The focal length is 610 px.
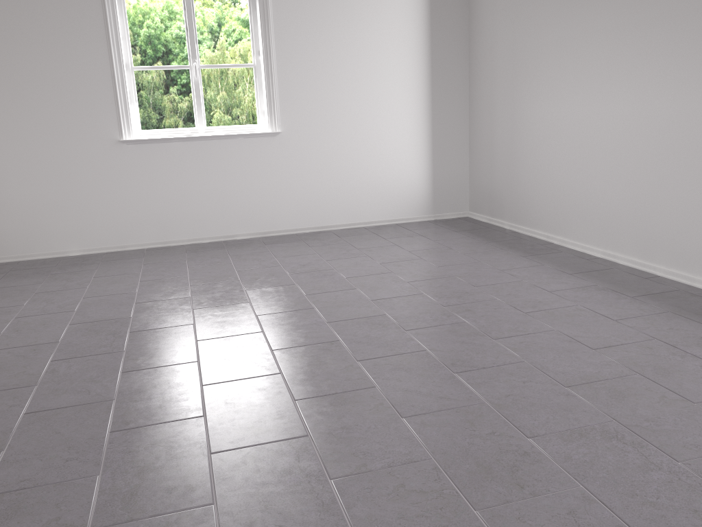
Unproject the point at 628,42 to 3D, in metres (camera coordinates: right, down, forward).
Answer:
(1.58, -1.26, 3.47)

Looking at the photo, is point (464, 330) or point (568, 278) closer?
point (464, 330)

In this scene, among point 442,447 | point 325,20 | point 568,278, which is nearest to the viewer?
point 442,447

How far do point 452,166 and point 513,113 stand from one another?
2.92 ft

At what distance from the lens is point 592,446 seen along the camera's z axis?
5.72ft

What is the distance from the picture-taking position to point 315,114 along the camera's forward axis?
198 inches

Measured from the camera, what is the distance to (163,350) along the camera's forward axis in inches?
104

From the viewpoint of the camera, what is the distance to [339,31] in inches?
195

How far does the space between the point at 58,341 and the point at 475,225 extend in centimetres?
344

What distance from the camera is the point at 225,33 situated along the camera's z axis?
193 inches

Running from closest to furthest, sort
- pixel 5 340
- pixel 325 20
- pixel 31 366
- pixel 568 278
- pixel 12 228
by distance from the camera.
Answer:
pixel 31 366 < pixel 5 340 < pixel 568 278 < pixel 12 228 < pixel 325 20

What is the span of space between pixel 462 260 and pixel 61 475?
9.21ft

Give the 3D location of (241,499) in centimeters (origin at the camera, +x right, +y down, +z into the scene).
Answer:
(-28, 61, 158)

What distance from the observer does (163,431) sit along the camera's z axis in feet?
6.39

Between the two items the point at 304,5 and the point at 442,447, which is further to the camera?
the point at 304,5

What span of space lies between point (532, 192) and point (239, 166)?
2320mm

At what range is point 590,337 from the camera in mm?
2561

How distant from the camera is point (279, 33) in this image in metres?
4.82

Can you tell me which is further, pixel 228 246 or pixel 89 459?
pixel 228 246

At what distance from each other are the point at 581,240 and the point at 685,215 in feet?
2.95

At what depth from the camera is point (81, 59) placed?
14.7ft

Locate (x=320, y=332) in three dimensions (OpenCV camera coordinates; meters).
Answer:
(-0.14, 0.31, 2.78)

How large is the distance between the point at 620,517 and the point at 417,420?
664 millimetres
